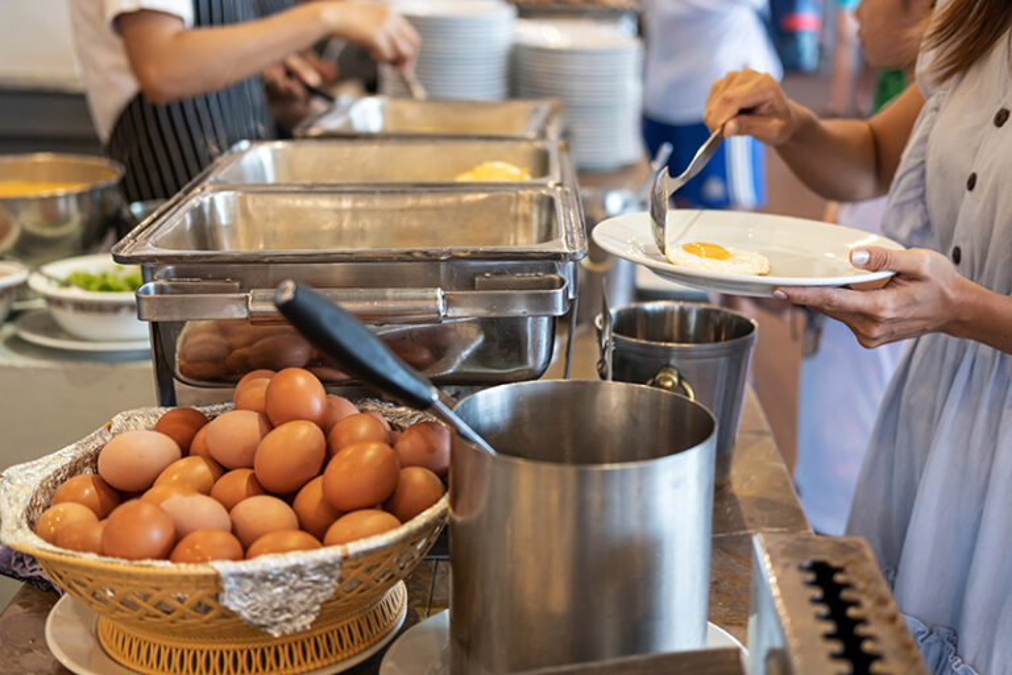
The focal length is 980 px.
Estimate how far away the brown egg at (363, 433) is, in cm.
76.7
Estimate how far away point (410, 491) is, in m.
0.735
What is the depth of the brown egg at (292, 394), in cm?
78.1
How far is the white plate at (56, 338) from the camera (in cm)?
143.8
